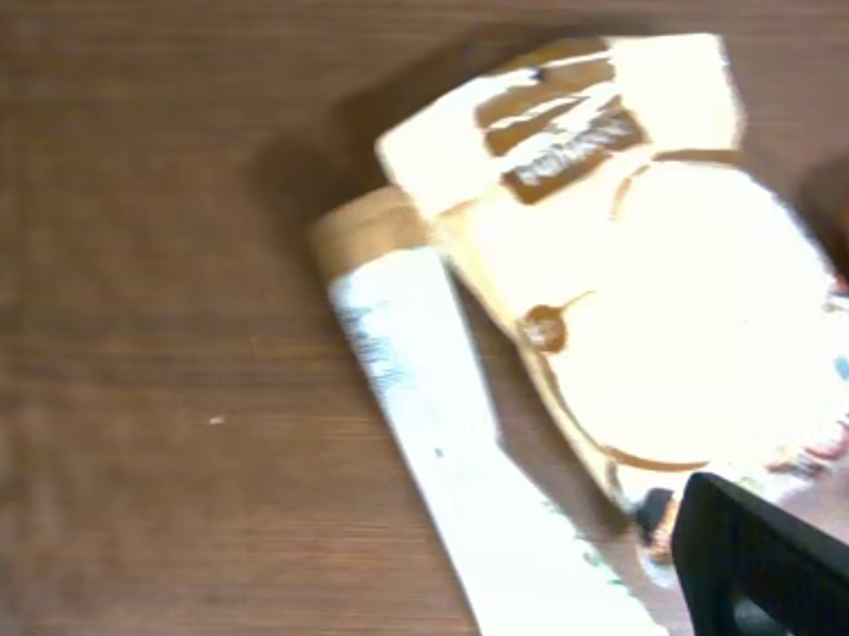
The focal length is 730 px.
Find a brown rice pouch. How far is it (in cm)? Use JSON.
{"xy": [648, 274], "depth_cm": 32.3}
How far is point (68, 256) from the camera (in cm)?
34.9
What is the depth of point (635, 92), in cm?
33.1
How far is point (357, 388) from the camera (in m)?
0.339
